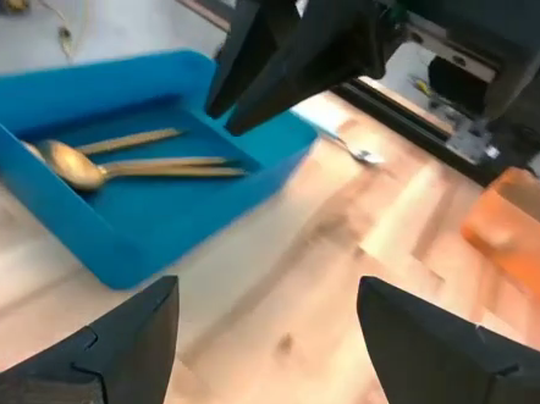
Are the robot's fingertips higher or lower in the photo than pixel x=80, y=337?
The robot's fingertips are higher in the photo.
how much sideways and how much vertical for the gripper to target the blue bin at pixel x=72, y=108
Before approaching the blue bin, the arm must first move 161 millimeters to the left and 31 millimeters up.
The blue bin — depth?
The distance from the camera to the blue bin comes out to 365 millimeters.
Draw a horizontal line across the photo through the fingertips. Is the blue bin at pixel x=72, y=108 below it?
No.
